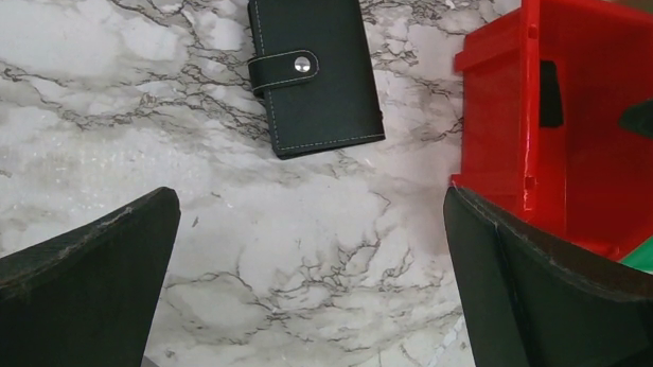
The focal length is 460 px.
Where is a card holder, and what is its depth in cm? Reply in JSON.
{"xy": [310, 65], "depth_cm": 27.9}
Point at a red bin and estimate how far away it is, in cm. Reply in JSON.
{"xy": [563, 63], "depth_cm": 36.8}
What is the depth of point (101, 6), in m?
0.27
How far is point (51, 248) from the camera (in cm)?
9.2
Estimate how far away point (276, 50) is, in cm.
27.9
